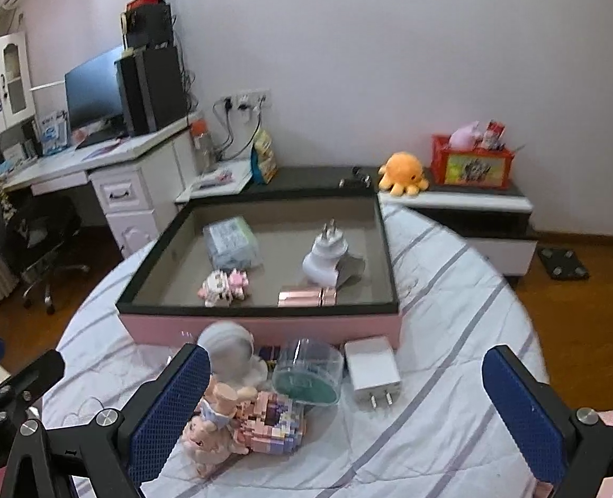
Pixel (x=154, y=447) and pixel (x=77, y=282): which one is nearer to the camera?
Pixel (x=154, y=447).
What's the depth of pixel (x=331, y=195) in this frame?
45.3 cm.
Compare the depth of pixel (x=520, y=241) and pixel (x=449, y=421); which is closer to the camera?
Pixel (x=449, y=421).
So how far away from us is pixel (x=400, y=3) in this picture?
102.6 cm.
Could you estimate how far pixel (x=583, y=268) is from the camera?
122.3 cm.
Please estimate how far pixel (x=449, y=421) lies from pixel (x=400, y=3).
143.4 cm.
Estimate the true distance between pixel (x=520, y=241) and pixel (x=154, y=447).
137.1 cm.
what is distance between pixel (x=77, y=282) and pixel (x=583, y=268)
287.5 cm.
